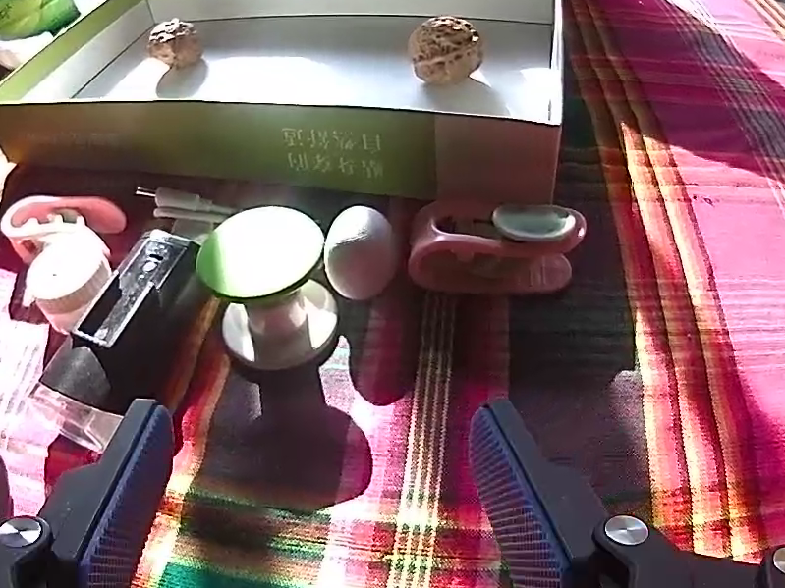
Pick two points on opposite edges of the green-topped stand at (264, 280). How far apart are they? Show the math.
Real size ≈ 4.4 cm
Edge pixels: (251, 209), (282, 369)
Size in pixels = sqrt((282 - 251)^2 + (369 - 209)^2) = 163 px
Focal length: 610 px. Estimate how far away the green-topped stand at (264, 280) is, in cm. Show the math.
Distance = focal length * real size / size in pixels = 610 * 4.4 / 163 = 16.5 cm
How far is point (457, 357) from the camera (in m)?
0.156
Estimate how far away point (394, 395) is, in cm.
15.2
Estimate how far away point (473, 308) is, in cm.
16.6
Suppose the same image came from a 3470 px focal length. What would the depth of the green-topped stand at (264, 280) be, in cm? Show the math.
Distance = focal length * real size / size in pixels = 3470 * 4.4 / 163 = 93.7 cm
